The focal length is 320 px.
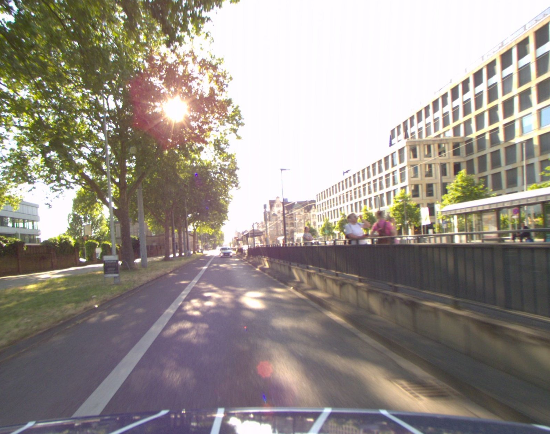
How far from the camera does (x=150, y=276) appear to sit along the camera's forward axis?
1589cm

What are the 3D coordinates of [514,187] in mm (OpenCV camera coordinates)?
(36872, -4164, 58255)

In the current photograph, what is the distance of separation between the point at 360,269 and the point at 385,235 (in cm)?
104

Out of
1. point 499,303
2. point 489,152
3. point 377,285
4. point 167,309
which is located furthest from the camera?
point 489,152

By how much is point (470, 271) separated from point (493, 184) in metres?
67.6

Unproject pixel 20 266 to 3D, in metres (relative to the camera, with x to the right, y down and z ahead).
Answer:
(-18.98, 3.59, 20.35)

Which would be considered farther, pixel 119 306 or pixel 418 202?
pixel 418 202

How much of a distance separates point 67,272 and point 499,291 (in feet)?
86.6

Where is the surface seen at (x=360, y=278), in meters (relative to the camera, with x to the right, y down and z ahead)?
(1.73, 1.34, 6.98)

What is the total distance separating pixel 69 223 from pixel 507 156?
79629 millimetres

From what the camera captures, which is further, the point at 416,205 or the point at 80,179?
the point at 416,205

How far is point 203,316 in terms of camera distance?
23.1 feet

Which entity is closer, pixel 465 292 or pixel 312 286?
pixel 465 292

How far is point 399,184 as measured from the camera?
6883 centimetres

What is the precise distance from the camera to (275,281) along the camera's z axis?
14.2 metres

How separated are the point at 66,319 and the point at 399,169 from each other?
69.6 m

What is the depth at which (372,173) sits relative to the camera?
80091 millimetres

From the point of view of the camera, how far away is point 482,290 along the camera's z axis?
153 inches

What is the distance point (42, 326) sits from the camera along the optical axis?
5.62 m

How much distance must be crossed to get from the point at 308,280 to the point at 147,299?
5348 millimetres

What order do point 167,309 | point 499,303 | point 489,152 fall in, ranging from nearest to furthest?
point 499,303, point 167,309, point 489,152

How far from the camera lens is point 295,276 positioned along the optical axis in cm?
1229

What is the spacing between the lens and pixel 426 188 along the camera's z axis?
2606 inches
